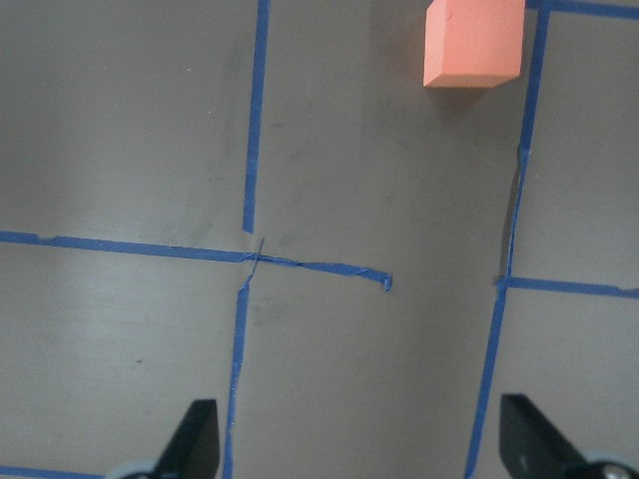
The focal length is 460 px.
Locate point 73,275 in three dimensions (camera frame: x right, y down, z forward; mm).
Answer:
(-230, 34, 429)

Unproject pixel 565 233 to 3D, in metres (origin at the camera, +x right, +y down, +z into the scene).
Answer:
(0.223, -0.006, 0.425)

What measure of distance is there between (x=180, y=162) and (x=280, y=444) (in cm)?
28.8

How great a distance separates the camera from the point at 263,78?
1.320 feet

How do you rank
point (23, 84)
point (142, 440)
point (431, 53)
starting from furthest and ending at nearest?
point (142, 440) > point (23, 84) > point (431, 53)

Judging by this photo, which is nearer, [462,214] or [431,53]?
[431,53]

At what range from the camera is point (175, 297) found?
434mm

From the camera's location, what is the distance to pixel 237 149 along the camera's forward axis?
41.2 cm

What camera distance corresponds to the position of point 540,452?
0.12 metres

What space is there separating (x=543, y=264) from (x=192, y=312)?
330 millimetres

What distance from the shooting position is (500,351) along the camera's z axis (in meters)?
0.44

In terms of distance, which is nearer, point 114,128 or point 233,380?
point 114,128

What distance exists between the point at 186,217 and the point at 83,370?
0.597 feet

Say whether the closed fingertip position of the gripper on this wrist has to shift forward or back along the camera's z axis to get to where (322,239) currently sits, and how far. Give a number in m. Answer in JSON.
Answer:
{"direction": "forward", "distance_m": 0.265}

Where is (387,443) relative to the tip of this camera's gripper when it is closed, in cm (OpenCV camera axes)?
(5.4, 14.4, 29.8)

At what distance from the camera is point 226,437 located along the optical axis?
17.96 inches

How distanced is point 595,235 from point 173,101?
39.8 cm

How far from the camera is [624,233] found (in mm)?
425

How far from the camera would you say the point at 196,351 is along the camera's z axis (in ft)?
1.45

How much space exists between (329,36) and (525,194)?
22.2 centimetres

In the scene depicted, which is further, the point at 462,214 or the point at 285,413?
the point at 285,413

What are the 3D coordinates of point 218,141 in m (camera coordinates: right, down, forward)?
(-0.091, -0.087, 0.411)

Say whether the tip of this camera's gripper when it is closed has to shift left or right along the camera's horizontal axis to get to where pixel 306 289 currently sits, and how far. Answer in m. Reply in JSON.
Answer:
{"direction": "left", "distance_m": 0.026}

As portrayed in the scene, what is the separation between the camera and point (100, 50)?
1.303ft

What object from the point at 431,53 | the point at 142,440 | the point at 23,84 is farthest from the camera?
the point at 142,440

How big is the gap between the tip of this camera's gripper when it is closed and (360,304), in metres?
0.28

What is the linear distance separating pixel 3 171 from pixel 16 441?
0.872 feet
